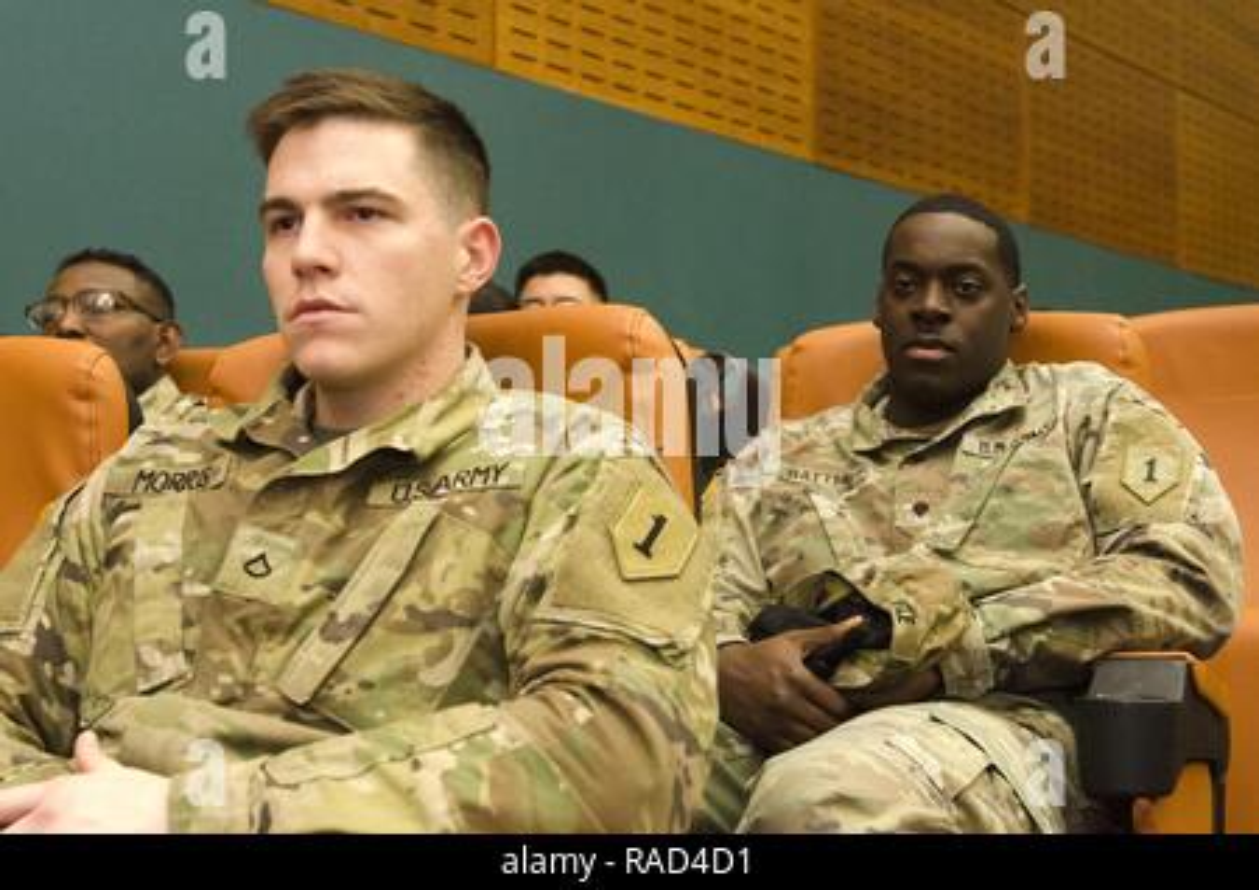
Q1. Is the gap between the camera and the person wearing eyeglasses smaller than 2 m?
A1. No

Q2. Where along the depth axis is the seat backrest near (546, 362), counting from the camera (metres)?
A2. 2.45 m

Q3. From this vantage point, how far off is the camouflage uniform jacket near (989, 533) (metres)?
A3. 2.62 m

Q4. depth from camera for the soldier in camouflage uniform near (955, 566)
I need it in metres.
A4. 2.56 m

